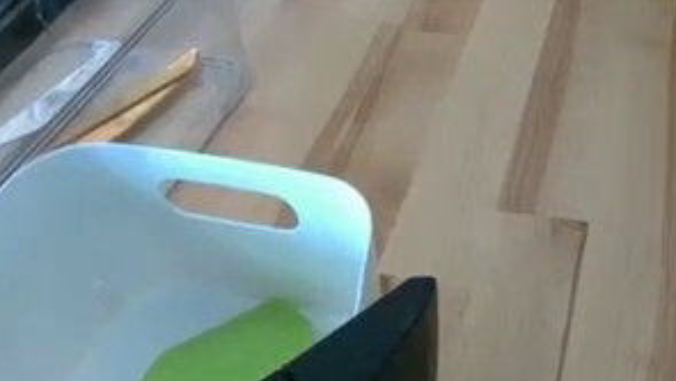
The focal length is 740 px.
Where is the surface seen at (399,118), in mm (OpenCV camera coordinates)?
(33, -38, 392)

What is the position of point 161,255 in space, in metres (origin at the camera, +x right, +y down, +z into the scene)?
(-0.069, 0.026, 0.323)

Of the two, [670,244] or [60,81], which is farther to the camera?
[60,81]

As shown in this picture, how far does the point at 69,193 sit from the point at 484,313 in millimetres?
164

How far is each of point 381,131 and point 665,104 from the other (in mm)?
148

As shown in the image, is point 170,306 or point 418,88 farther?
point 418,88

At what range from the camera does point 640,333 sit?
0.277 m

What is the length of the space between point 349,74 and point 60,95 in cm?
16.4

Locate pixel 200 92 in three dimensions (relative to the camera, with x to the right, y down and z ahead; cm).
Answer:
(-7.4, -5.5, 44.0)

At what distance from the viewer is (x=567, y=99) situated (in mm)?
374

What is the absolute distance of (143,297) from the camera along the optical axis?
13.23 inches

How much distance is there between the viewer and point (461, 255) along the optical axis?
32.4 cm

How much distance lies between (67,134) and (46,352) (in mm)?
156

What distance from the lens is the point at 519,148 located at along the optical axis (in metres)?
0.359

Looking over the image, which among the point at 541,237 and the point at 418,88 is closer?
the point at 541,237

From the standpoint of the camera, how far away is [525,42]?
41.3cm

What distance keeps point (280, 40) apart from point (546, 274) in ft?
0.764

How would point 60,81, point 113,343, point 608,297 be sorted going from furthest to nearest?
point 60,81
point 113,343
point 608,297

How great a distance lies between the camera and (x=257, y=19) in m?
0.481

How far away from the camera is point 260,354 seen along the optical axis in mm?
286

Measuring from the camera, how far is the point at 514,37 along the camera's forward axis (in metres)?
0.417

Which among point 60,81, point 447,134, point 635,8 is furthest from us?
point 60,81

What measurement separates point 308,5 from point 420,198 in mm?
185
